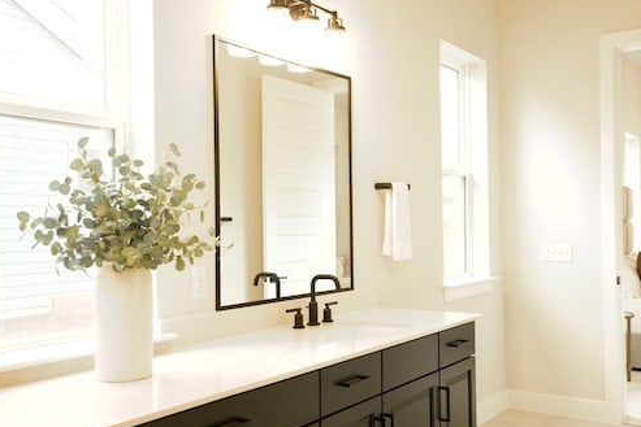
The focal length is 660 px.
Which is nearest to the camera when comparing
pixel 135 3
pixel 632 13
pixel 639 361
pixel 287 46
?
pixel 135 3

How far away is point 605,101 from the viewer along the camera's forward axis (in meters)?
4.10

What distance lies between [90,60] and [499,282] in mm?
3165

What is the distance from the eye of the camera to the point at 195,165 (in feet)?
7.39

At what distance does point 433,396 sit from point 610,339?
212 centimetres

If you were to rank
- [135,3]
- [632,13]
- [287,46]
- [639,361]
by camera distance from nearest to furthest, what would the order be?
1. [135,3]
2. [287,46]
3. [632,13]
4. [639,361]

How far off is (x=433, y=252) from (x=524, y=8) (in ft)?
6.32

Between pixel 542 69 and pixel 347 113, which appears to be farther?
pixel 542 69

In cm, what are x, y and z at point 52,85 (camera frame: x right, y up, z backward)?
(-79, 38, -199)

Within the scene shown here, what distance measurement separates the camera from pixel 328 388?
1912 millimetres

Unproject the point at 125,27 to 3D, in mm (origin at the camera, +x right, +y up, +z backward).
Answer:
(-634, 605, -2174)

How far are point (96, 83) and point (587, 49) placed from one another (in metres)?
3.23

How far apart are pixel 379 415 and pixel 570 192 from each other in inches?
104

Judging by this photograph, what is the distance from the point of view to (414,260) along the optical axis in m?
3.46

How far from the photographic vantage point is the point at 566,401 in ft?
13.9

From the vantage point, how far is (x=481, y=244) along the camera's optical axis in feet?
14.1

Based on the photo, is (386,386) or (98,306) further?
(386,386)

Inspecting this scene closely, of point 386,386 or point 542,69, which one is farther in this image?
point 542,69

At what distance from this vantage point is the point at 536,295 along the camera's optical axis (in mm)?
4368

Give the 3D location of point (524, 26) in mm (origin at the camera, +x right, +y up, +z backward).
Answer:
(1371, 1258, -4413)

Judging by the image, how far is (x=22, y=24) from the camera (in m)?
1.93

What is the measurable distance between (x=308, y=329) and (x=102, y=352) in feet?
3.23

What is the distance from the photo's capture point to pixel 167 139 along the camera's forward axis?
7.05 feet
